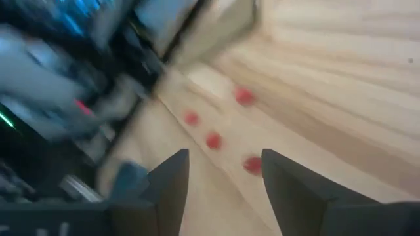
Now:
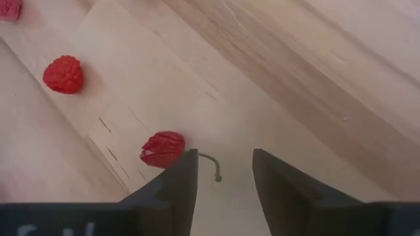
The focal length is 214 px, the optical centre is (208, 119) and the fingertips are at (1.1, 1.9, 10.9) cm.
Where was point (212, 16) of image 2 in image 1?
[276, 110]
